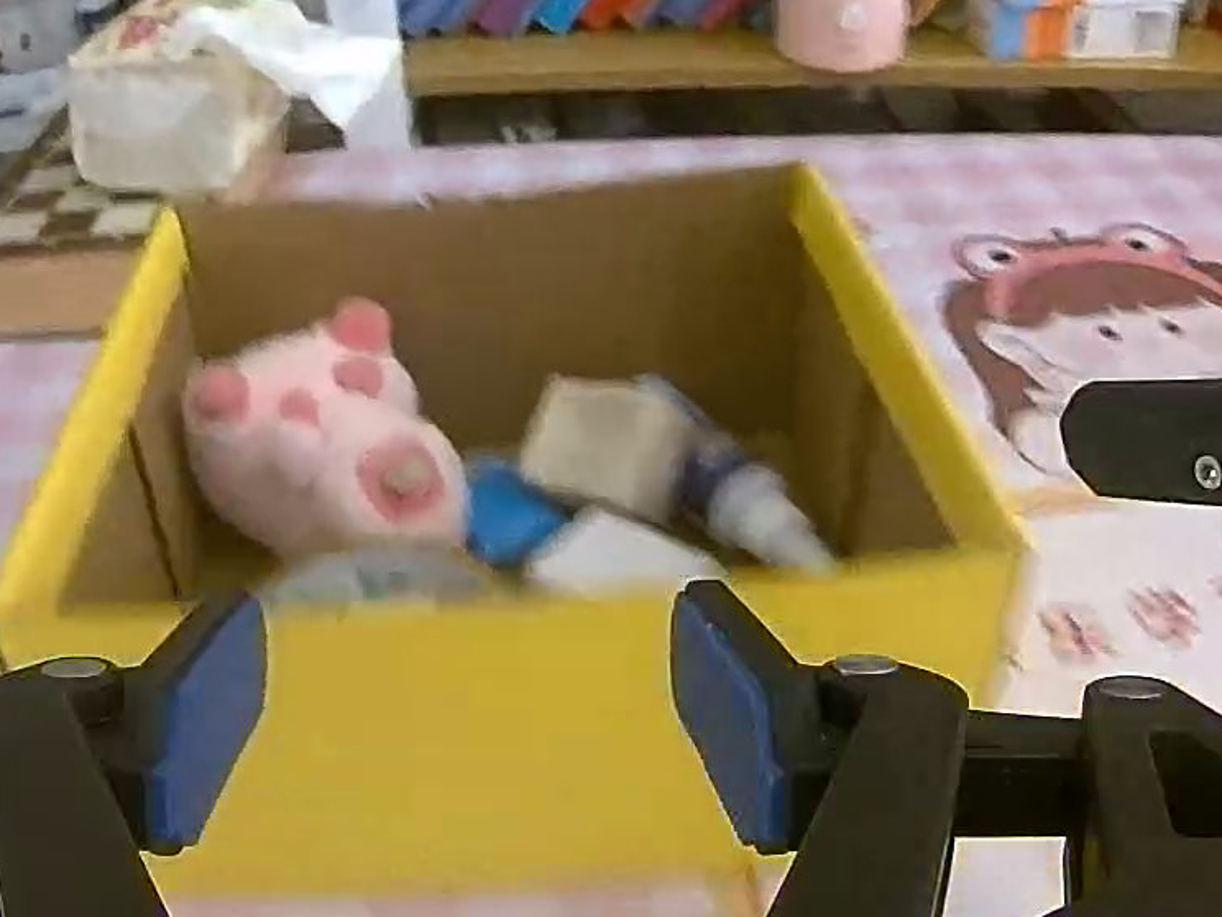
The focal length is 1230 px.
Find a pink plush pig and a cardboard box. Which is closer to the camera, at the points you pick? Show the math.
Pink plush pig: at (307, 439), depth ≈ 39.7 cm
Cardboard box: at (500, 743), depth ≈ 27.4 cm
Depths: 27.4 < 39.7
Answer: cardboard box
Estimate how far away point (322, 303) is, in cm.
45.1
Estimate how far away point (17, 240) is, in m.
0.583
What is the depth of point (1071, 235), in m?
0.614
